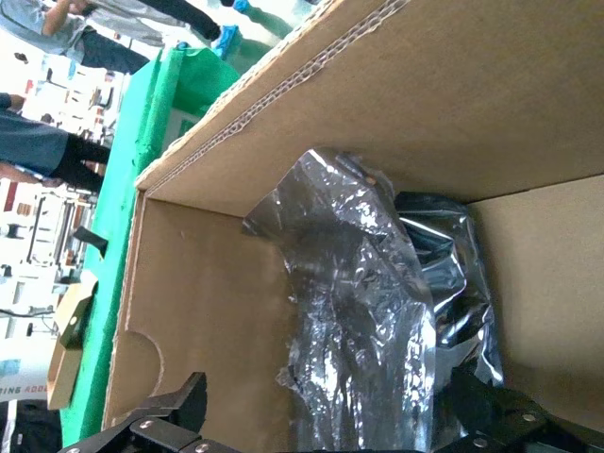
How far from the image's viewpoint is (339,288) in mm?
193

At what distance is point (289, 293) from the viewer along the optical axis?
292 millimetres

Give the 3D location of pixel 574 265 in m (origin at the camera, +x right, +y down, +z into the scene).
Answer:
(0.133, 0.020, 0.178)

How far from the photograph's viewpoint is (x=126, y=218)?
0.97 meters

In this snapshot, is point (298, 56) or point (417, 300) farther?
point (417, 300)

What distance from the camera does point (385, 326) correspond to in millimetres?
161

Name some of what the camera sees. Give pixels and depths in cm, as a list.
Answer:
- bag (364, 311): 17.3 cm

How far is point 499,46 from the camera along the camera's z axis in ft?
0.32

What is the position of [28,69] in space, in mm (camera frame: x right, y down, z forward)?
(-3887, -2224, 5243)

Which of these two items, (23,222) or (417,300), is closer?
(417,300)

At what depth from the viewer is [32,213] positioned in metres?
5.47

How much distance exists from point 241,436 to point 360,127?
21.9 cm

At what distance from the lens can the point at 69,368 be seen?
43.84 inches

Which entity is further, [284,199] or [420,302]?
[284,199]

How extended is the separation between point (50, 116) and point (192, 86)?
19.402 ft

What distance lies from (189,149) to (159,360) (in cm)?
13.7

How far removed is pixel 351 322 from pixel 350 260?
0.03m

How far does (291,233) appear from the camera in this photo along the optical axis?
237mm
